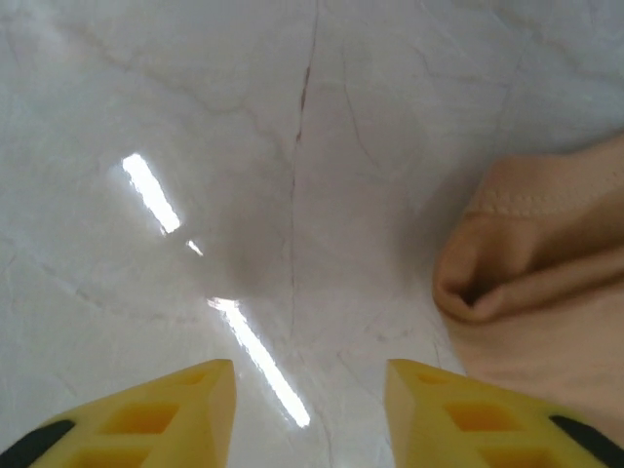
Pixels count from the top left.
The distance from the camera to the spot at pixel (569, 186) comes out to 3.7 inches.
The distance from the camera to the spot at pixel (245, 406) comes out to 4.9 inches.
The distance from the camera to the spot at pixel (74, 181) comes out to 3.9 inches.
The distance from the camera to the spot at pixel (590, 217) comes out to 3.8 inches.
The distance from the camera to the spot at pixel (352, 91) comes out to 3.6 inches.
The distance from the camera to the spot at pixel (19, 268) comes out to 4.2 inches.
